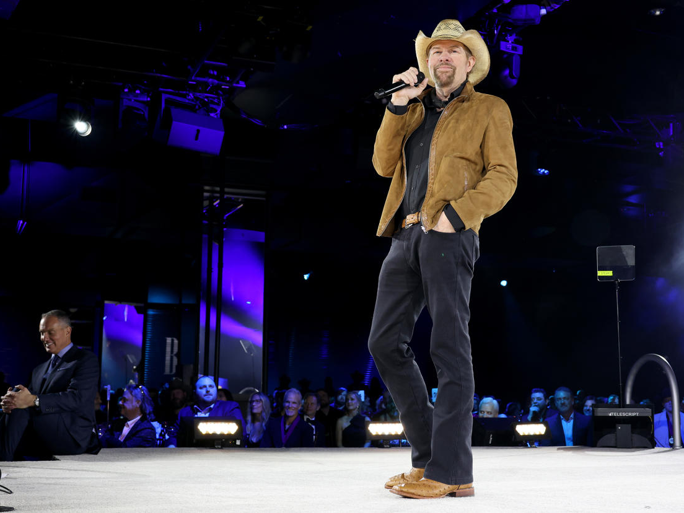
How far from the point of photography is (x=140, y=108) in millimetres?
8861

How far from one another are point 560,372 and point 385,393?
698cm

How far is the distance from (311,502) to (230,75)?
666 centimetres

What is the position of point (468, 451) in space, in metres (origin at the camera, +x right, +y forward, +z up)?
(0.36, 2.13, -0.56)

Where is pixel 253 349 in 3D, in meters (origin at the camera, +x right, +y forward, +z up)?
(-1.26, 10.66, -1.32)

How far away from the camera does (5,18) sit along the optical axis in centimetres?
612

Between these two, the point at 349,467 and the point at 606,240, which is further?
the point at 606,240

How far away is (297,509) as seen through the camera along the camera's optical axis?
72.0 inches

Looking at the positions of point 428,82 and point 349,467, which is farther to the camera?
point 349,467

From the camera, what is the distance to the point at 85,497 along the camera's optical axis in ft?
7.14

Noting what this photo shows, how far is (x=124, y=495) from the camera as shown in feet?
7.30

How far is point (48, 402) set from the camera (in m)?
3.96

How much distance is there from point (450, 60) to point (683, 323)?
14.6m

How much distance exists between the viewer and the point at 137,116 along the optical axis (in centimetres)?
882

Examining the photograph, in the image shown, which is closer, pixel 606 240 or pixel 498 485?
pixel 498 485

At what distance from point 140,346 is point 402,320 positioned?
1284 centimetres

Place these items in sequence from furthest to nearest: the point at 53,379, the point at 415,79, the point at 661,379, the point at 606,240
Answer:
the point at 661,379 → the point at 606,240 → the point at 53,379 → the point at 415,79

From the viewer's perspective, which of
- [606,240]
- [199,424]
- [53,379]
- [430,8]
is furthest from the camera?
[606,240]

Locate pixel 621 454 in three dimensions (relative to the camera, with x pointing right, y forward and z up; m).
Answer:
(1.50, 4.01, -1.06)

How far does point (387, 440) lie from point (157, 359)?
9850mm

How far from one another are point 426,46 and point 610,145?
8.77m

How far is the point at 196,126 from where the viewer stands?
8.21 metres

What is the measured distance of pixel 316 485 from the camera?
247cm
